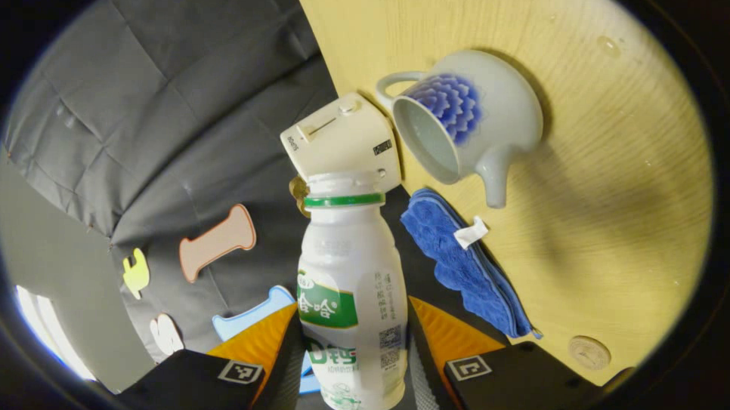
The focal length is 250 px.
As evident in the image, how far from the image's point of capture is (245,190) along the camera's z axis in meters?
0.615

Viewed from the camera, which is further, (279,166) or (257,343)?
(279,166)

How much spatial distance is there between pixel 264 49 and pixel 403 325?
751 millimetres

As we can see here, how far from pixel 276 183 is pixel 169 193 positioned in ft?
1.313

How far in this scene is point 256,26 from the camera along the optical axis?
1.504 feet

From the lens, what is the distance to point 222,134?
54.0 centimetres

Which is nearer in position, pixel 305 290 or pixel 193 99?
pixel 305 290

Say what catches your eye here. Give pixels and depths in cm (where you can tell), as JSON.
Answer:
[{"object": "blue cloth", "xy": [462, 263], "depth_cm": 33.9}, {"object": "bench", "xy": [605, 239]}, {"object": "water bottle", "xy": [352, 300]}, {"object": "lidless teapot", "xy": [471, 119]}]

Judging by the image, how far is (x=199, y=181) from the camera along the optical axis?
1.962ft

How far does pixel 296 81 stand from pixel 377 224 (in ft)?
1.941

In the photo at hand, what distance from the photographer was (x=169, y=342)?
51.1cm

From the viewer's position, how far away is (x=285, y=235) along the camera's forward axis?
1.766ft

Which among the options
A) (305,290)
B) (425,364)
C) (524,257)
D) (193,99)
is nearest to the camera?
(425,364)

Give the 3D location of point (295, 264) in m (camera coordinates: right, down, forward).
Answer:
(-0.153, 0.153, 0.511)

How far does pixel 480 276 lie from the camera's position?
30.9 cm

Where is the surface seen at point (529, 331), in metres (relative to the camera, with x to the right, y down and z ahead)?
(0.276, 0.235, 0.276)

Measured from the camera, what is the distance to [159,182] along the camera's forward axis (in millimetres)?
565
